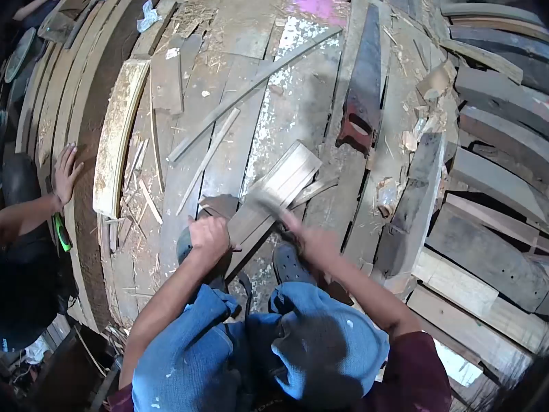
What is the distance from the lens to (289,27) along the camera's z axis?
17.39 inches

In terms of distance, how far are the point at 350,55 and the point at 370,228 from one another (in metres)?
0.523

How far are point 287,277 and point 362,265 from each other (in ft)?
0.848

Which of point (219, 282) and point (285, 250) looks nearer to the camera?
point (219, 282)

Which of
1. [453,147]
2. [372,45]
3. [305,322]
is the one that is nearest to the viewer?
[305,322]

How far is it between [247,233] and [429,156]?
1.789ft

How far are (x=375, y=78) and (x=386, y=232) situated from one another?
453mm

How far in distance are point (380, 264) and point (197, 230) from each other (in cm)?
52.1

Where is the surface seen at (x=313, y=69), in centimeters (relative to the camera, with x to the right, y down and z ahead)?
(10.5, -36.4, 47.4)

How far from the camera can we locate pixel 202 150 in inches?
20.05

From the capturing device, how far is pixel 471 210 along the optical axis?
1.438 ft

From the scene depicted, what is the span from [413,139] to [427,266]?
16.84 inches

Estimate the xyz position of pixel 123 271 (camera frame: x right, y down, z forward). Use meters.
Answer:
(-0.541, 0.234, 0.588)

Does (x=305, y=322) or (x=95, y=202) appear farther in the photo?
(x=95, y=202)

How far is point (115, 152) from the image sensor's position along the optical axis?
45.5cm

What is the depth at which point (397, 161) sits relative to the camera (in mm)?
551

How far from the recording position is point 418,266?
1.962 feet

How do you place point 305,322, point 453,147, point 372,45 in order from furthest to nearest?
point 453,147, point 372,45, point 305,322

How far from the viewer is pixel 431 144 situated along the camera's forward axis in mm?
467

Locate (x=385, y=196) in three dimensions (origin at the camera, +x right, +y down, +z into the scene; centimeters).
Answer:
(32.1, -2.7, 55.1)

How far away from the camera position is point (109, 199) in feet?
1.576

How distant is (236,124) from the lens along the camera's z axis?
50.4 centimetres
